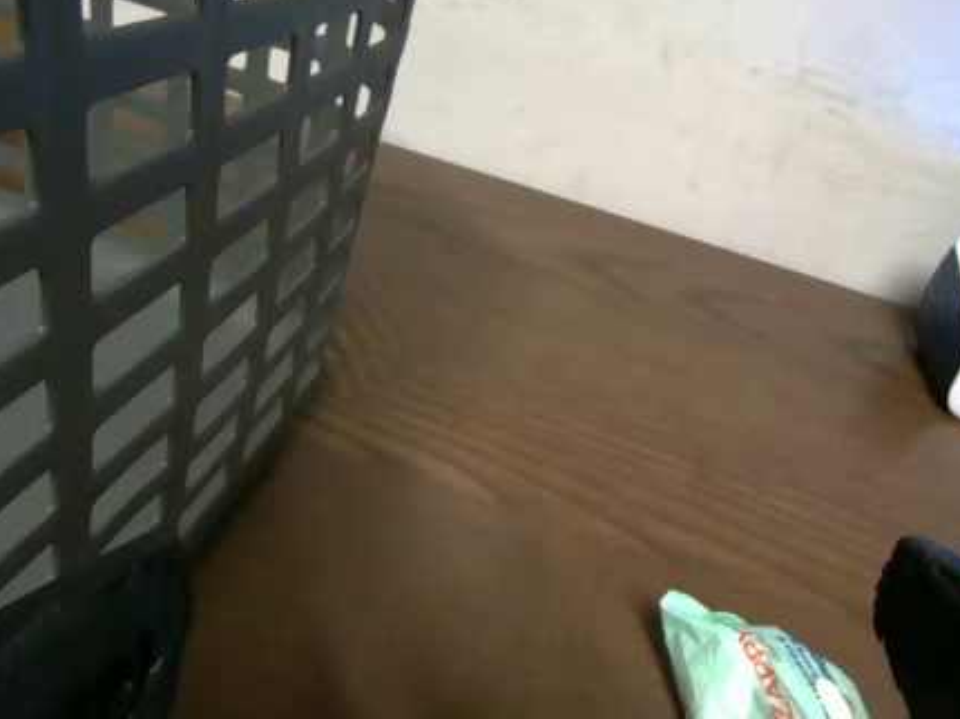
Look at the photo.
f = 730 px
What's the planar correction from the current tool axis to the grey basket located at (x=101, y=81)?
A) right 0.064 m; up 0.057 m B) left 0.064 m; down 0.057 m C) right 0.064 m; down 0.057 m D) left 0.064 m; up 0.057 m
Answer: D) left 0.064 m; up 0.057 m
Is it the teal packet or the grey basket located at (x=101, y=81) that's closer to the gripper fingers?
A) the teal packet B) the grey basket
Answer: B) the grey basket
